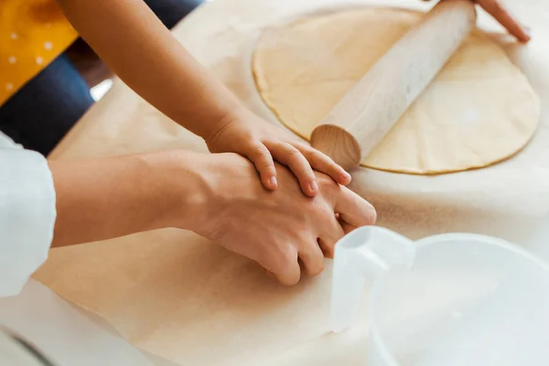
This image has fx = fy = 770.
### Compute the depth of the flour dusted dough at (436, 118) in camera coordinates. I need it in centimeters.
roughly 66.1 centimeters

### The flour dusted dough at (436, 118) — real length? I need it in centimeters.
roughly 26.0 centimeters

